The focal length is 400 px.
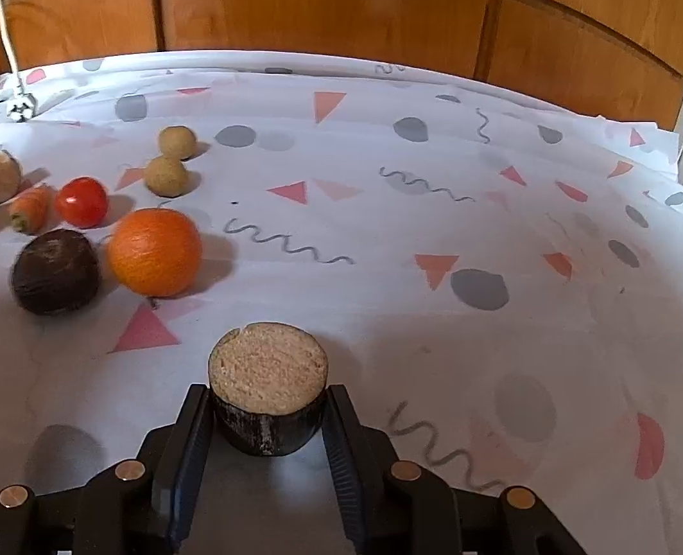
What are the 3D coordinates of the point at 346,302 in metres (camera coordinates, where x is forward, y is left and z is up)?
(0.170, -0.002, -0.011)

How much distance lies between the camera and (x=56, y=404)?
10.7 cm

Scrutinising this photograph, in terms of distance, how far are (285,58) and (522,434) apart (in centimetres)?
42.0

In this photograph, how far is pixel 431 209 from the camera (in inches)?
9.40

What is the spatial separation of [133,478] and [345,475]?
0.049 m

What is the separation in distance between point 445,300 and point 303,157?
5.85 inches

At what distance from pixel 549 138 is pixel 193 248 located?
32.6 cm

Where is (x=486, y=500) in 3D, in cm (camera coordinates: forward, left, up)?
(7.6, -3.5, -4.9)

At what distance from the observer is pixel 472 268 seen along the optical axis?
0.201m

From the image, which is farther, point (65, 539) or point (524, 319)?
point (524, 319)

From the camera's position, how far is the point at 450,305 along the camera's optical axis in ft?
0.583

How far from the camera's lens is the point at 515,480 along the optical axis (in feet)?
0.383

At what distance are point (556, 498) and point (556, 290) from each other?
4.68 inches

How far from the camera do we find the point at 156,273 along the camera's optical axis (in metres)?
0.138

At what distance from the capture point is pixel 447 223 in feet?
0.755

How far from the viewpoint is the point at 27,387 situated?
107 mm

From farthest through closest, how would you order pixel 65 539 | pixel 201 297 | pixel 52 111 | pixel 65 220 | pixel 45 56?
pixel 45 56 → pixel 52 111 → pixel 65 220 → pixel 201 297 → pixel 65 539

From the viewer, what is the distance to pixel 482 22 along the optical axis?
381 mm

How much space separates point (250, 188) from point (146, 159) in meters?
0.087

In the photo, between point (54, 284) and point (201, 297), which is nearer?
point (54, 284)

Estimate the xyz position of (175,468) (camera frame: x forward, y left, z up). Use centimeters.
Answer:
(7.4, 3.5, -4.2)

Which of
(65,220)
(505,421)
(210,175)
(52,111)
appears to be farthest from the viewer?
(52,111)
